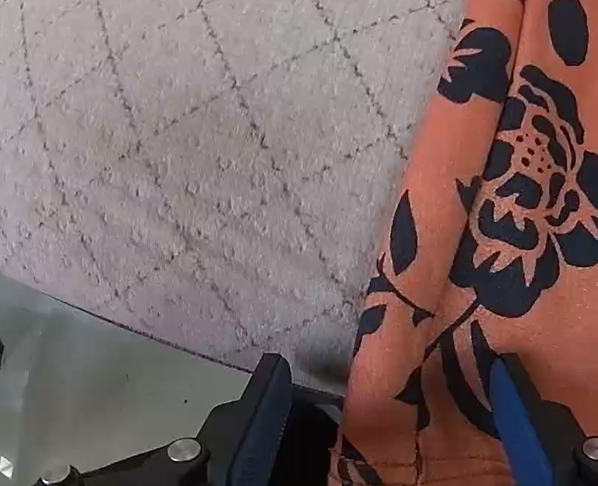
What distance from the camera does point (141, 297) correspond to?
0.123 m

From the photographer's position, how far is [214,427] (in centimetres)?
8.7

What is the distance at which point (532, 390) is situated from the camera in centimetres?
8.8

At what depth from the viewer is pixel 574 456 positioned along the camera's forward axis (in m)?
0.065

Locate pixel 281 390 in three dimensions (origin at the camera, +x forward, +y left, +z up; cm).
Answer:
(10.5, 0.5, -3.5)

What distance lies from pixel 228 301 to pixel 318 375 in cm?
3.2

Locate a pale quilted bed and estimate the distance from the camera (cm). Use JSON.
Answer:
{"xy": [132, 36], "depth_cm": 12.4}

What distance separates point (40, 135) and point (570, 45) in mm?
170

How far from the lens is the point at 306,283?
0.121m

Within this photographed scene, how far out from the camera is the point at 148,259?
0.403 feet

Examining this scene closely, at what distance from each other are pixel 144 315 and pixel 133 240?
0.070 feet

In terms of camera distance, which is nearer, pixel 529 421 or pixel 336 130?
pixel 529 421

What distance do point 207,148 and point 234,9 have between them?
4.4 centimetres

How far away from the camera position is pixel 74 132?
12.4 centimetres

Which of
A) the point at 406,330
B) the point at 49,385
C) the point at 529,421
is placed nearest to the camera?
the point at 529,421

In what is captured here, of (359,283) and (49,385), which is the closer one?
(359,283)

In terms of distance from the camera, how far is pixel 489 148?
0.358 feet

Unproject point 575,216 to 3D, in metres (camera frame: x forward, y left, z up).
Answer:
(0.107, -0.076, 0.008)
